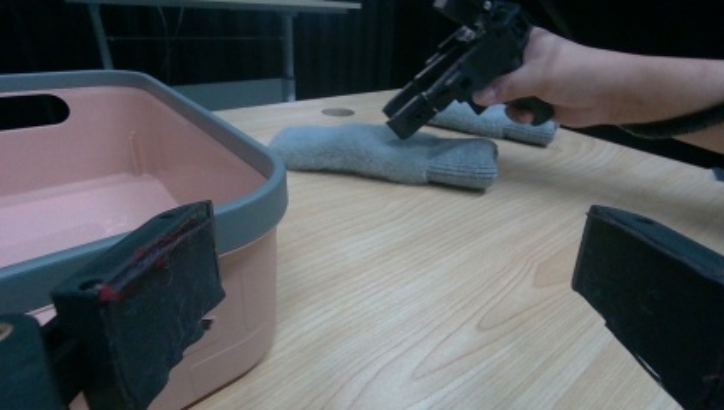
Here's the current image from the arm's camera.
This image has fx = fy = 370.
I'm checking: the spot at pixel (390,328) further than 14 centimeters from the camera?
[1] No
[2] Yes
2
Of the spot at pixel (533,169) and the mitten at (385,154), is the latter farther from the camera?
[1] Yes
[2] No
2
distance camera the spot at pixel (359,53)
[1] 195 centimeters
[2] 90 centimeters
1
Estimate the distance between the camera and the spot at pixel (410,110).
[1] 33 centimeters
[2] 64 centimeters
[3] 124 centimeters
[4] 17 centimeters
1
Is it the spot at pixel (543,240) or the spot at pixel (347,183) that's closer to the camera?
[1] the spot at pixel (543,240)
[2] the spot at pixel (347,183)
1
